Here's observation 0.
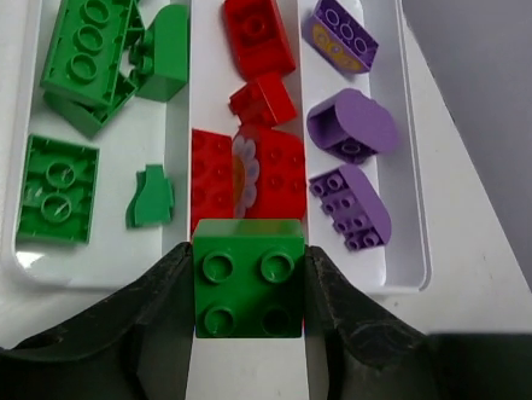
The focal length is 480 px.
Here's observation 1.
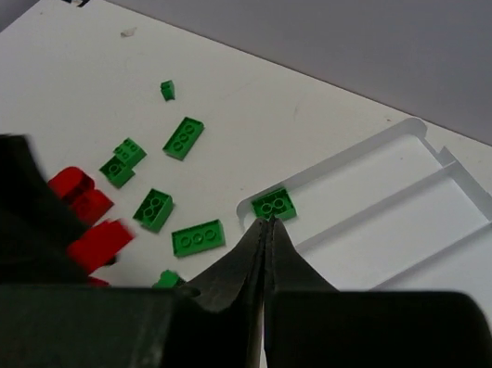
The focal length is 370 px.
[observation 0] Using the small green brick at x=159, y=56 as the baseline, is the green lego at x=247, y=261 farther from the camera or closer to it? closer
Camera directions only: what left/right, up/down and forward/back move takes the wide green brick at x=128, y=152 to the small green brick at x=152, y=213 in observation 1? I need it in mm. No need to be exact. 55 to the right / 84 down / 54 back
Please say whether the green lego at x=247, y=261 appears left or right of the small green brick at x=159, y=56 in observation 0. right
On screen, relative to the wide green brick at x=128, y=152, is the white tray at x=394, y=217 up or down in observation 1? down
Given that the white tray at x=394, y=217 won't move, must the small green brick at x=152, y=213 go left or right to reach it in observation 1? right
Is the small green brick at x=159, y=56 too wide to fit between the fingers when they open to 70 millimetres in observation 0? nope
